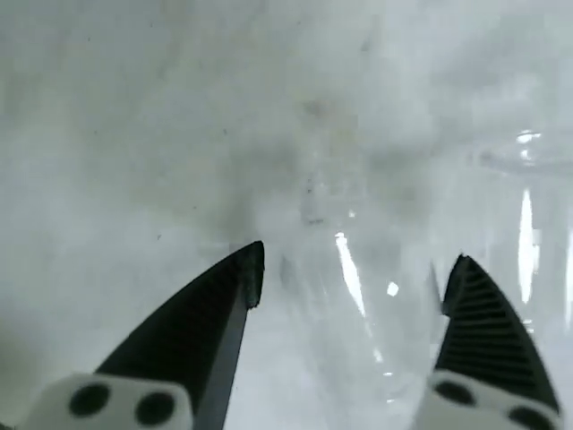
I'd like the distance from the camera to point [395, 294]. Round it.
I'd estimate 15 centimetres.
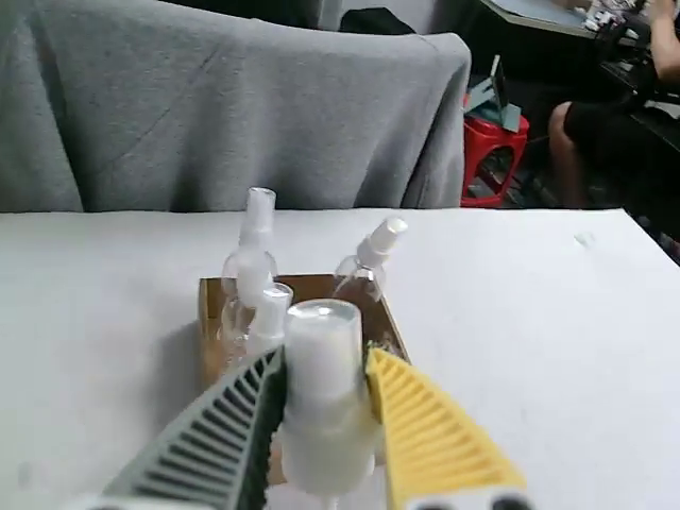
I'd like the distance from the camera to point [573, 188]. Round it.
I'd estimate 167 centimetres.
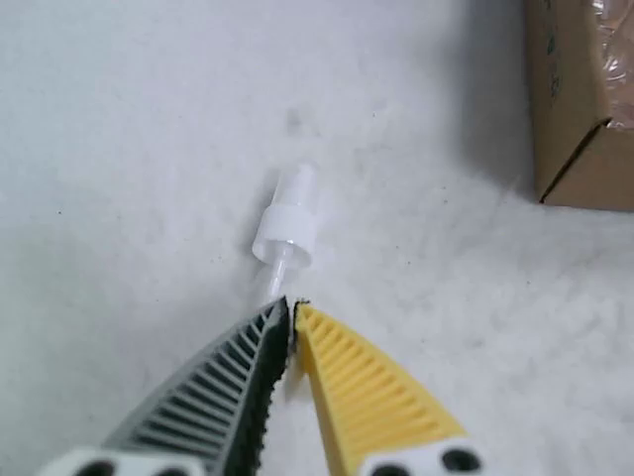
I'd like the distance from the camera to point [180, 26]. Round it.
I'd estimate 24 centimetres.
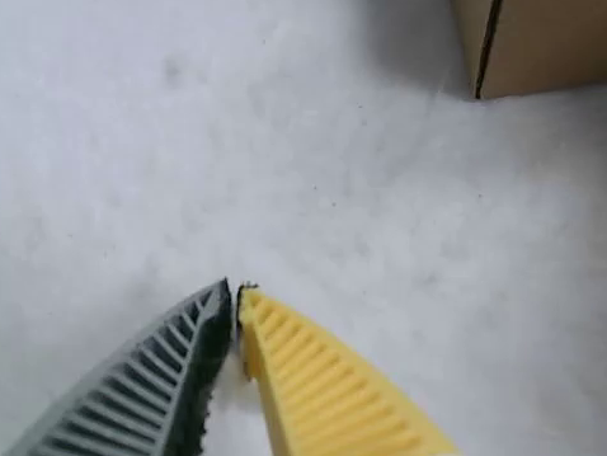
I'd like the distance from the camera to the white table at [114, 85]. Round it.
I'd estimate 22 centimetres.
